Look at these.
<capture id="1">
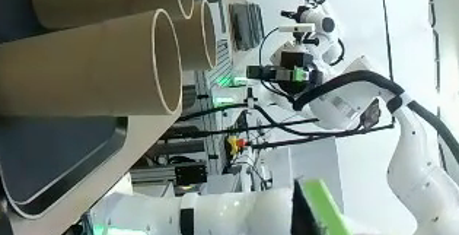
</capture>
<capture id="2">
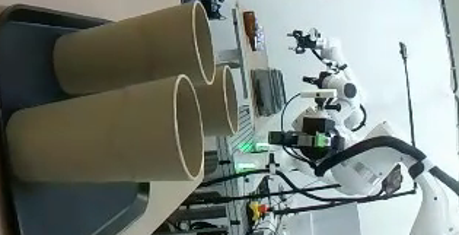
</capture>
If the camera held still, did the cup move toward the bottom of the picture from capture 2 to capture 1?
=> no
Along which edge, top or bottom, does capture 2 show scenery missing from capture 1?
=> top
